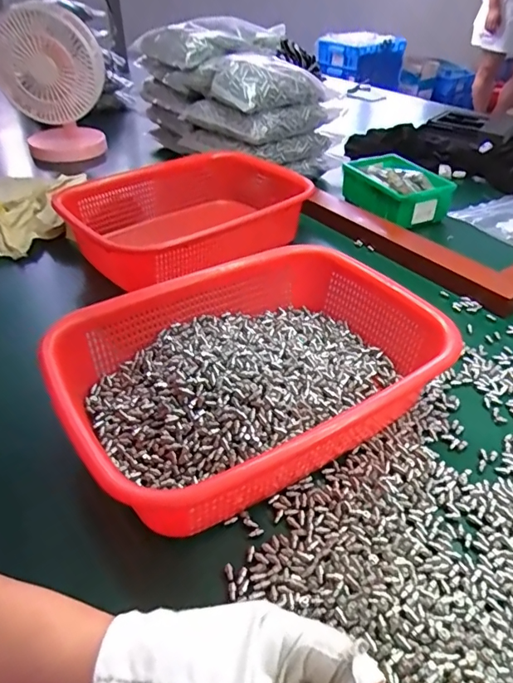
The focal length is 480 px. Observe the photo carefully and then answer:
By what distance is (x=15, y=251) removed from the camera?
59.8 centimetres

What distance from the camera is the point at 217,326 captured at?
432 millimetres

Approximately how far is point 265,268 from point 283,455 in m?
0.227

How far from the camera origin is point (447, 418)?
0.395 metres

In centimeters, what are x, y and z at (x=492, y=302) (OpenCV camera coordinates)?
(25.6, -4.2, 52.3)

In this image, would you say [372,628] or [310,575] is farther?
[310,575]

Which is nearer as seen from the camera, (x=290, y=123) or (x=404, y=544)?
(x=404, y=544)

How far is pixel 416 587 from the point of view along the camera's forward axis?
282mm

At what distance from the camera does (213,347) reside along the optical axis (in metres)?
0.387

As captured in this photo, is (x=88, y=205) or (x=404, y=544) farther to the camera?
(x=88, y=205)

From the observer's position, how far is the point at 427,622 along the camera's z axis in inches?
10.42

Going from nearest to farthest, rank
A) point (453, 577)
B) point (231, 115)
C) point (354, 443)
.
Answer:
1. point (453, 577)
2. point (354, 443)
3. point (231, 115)

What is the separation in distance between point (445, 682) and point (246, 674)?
12.7 cm

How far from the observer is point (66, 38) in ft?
3.088

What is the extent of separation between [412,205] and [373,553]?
0.487 metres

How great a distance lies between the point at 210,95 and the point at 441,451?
629 mm

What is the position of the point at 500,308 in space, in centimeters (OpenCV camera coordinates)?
(26.0, -3.5, 51.4)

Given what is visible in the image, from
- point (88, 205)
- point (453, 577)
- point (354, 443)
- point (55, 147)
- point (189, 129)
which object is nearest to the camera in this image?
point (453, 577)

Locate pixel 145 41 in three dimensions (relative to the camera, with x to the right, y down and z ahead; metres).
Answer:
(-0.192, -0.519, 0.835)

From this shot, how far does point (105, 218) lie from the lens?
642mm

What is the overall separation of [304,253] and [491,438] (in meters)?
0.227

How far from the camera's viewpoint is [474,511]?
0.327 metres

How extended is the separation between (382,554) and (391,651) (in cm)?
5.4
